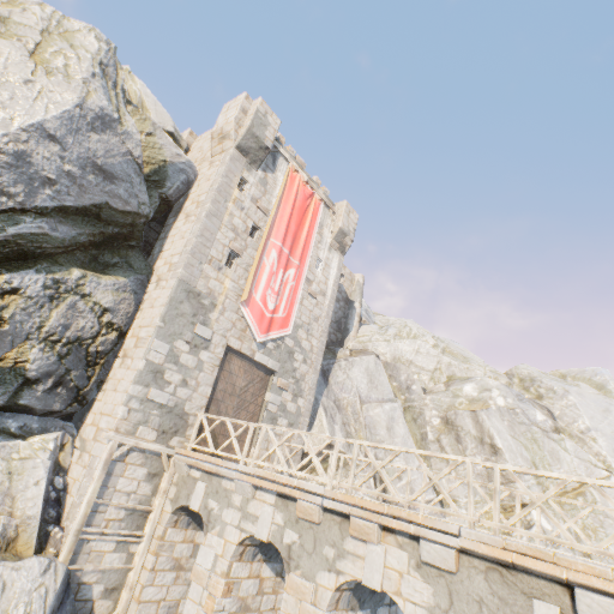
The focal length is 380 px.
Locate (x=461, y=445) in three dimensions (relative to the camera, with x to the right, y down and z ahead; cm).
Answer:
(901, 804, 2325)

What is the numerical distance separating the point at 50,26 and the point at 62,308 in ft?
31.6

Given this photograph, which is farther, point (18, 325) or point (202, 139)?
point (202, 139)

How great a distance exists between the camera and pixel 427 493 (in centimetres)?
2071

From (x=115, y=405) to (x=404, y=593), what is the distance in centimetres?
921

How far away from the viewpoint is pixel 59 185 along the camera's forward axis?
1069cm

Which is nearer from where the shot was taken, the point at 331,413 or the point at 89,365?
the point at 89,365

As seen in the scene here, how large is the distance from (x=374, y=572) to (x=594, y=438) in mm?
21787

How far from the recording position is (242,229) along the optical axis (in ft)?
52.7

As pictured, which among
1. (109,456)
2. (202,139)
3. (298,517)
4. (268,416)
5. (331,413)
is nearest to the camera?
(298,517)

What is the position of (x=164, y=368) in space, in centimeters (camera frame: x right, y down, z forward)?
(-476, 203, 1286)

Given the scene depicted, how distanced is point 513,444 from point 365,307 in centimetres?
1378

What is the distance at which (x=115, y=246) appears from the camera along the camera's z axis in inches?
552

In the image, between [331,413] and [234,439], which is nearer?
[234,439]

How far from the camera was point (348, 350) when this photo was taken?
25047 millimetres

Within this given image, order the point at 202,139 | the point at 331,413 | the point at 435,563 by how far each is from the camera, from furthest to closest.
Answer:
the point at 331,413
the point at 202,139
the point at 435,563

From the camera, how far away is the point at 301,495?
370 inches

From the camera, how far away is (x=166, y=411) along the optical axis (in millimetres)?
12812

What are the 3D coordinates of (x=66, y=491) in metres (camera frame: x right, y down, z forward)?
(-7.06, 5.36, 11.41)

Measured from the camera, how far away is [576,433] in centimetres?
2402

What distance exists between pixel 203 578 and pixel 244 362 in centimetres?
736

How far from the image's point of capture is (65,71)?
11409 mm

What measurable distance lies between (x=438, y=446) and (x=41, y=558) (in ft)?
66.2
